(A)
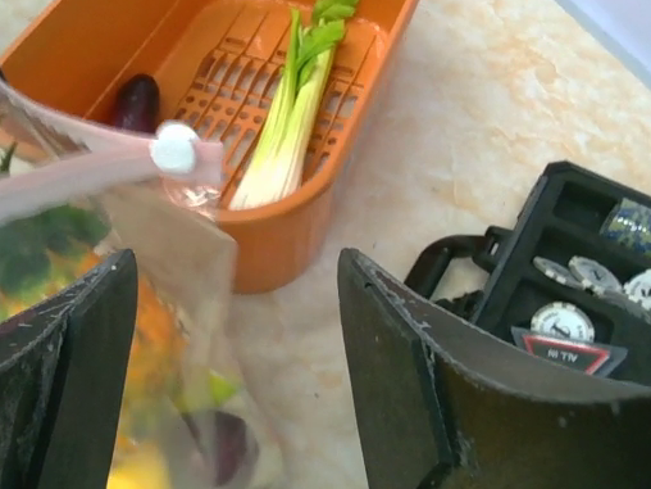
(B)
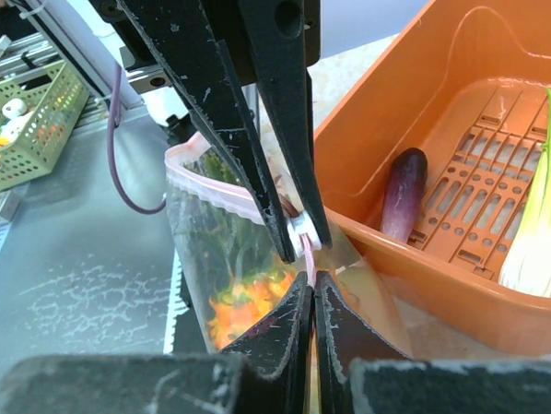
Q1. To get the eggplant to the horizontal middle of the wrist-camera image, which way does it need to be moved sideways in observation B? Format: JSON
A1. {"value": "left"}

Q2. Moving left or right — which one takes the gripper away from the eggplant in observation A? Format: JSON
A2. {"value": "right"}

